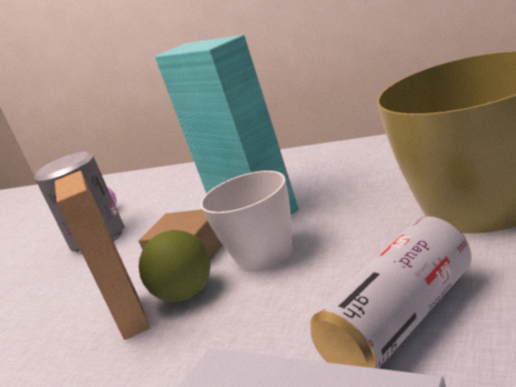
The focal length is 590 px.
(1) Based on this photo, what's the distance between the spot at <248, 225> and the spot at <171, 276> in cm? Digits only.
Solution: 8
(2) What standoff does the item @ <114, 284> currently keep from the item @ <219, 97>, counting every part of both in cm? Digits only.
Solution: 15
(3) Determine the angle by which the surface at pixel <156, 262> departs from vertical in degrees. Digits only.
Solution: 39
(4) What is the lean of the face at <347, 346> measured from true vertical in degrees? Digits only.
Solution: 0
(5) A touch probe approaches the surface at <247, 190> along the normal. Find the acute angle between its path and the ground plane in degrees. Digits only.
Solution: 8
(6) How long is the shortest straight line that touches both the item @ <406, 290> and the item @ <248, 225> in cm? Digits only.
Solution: 12
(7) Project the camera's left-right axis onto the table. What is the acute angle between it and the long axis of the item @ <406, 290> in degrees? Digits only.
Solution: 44
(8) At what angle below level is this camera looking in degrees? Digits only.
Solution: 22
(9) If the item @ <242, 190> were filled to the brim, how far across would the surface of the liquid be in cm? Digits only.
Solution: 8
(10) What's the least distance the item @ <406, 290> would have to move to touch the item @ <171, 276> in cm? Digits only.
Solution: 15
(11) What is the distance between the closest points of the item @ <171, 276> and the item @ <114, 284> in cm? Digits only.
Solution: 1
